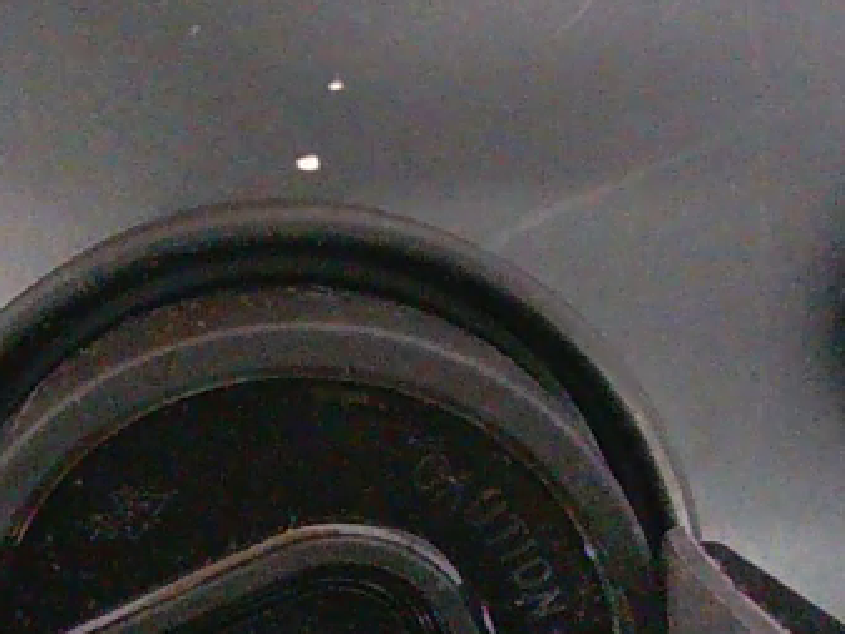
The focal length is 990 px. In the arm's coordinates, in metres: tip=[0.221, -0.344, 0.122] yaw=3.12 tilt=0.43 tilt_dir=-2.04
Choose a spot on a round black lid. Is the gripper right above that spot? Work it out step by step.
Round black lid: pixel (287, 572)
Where the gripper would land: (307, 593)
Error right in the picture ≈ -0.002 m
Error up in the picture ≈ 0.002 m
Picture right, in the arm's axes = (cos(yaw), sin(yaw)) = (cos(3.12), sin(3.12)) = (-1.000, 0.022)
Picture up, in the arm's axes = (-sin(yaw), cos(yaw)) = (-0.022, -1.000)
Move = error right × picture right + error up × picture up = -0.002 × (-1.000, 0.022) + 0.002 × (-0.022, -1.000) = (0.002, -0.002) m
New position = tip + move = (0.221, -0.344) + (0.002, -0.002) = (0.223, -0.346) m
Distance to move = √(0.002² + (-0.002)²) = 0.003 m
Lined up (within 0.02 m)? 0.003 < 0.02, so yes
